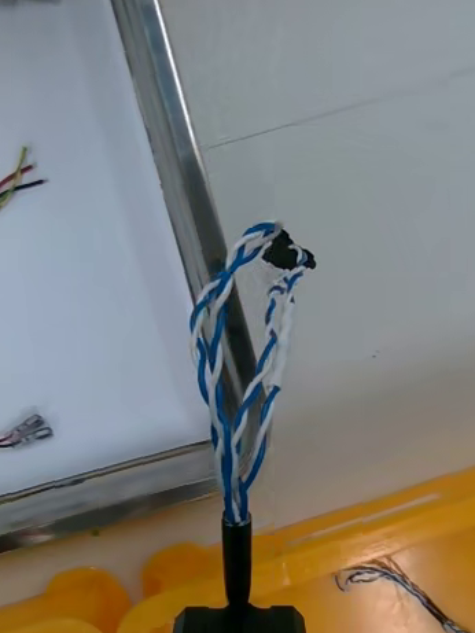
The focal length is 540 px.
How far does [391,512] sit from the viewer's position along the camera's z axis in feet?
0.916

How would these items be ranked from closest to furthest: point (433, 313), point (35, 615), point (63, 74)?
point (35, 615)
point (63, 74)
point (433, 313)

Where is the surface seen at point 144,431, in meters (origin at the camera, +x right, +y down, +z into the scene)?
(-0.053, 0.067, 0.310)

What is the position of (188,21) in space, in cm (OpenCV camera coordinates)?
(-2.6, -15.8, 30.2)

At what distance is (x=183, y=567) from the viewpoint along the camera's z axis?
0.301m

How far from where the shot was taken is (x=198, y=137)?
30.5 centimetres

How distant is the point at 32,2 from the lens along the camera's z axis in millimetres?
294

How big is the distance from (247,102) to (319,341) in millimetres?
139

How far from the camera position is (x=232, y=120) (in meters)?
0.306

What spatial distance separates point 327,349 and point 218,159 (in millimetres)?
123

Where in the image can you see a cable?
(243, 346)

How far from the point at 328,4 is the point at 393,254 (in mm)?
140

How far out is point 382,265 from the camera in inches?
12.41

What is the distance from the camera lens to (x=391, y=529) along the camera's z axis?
255 mm

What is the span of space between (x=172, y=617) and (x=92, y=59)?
0.289m

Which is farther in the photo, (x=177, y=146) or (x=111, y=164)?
(x=111, y=164)

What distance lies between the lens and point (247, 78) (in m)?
0.306

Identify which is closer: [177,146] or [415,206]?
[177,146]
